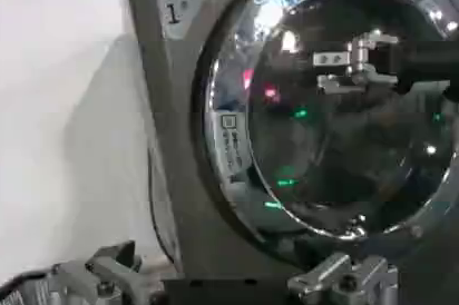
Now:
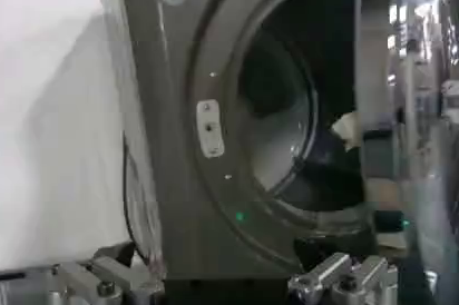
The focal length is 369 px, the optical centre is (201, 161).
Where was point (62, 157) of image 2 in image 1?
[94, 166]
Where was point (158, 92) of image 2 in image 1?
[168, 113]
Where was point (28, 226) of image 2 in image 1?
[66, 229]
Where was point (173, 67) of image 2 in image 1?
[179, 91]
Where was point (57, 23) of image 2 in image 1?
[86, 45]
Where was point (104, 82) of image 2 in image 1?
[129, 96]
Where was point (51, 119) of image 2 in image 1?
[83, 132]
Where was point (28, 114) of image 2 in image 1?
[63, 128]
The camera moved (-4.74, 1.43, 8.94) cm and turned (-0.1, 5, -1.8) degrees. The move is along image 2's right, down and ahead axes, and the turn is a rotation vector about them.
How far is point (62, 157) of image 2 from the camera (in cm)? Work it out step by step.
In image 1: (94, 166)
Lens distortion: small
With the camera's turn undone = (94, 166) rotated by (0.1, -5, 1.8) degrees = (58, 162)
Disparity in y = 162 - 157 = 5 px, too small to triangulate
Depth: about 121.2 cm
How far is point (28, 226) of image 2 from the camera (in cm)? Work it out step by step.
In image 1: (66, 229)
Lens distortion: small
With the camera's turn undone = (66, 229) rotated by (0.1, -5, 1.8) degrees = (26, 226)
Disparity in x = 26 - 28 = -2 px, too small to triangulate
Depth: about 118.4 cm
